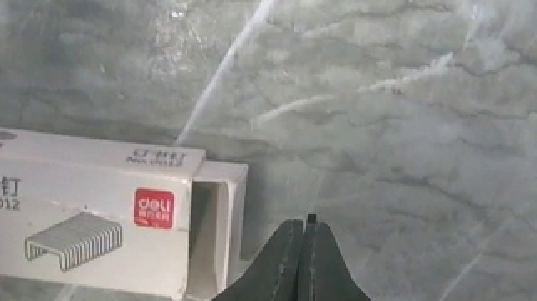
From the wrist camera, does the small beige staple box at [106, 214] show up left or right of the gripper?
Left, that's it.
